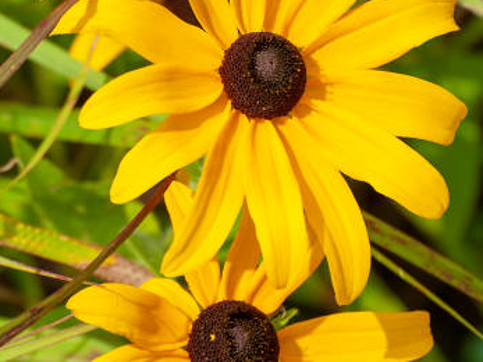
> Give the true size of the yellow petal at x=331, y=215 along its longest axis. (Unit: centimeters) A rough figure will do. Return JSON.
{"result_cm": 3}
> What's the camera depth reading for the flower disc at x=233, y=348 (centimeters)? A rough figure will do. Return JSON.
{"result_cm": 25}
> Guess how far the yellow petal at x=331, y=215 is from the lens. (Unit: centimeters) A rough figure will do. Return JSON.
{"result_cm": 25}
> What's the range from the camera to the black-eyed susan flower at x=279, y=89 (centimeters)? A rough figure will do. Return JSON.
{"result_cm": 25}
